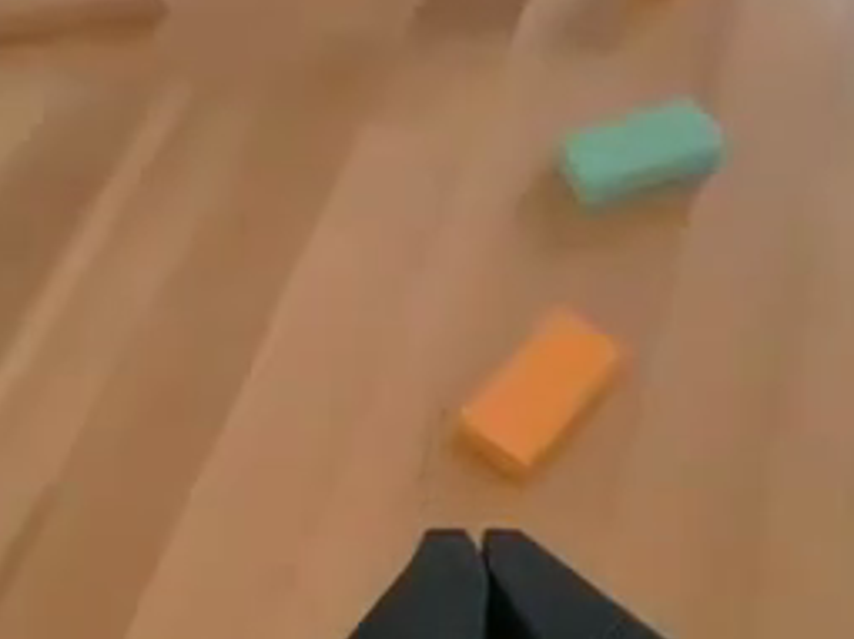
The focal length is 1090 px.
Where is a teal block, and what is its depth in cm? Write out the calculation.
Position in the image: (651, 148)
Opposite edges: (562, 175), (717, 131)
Apparent span = √((717 - 562)² + (175 - 131)²) = 161 px
True span ≈ 6.7 cm
Distance from the camera = focal length × true span / apparent span = 1090 × 6.7 / 161 = 45.4 cm
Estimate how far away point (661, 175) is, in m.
0.437
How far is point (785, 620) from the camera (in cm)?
34.4
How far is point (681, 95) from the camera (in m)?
0.470
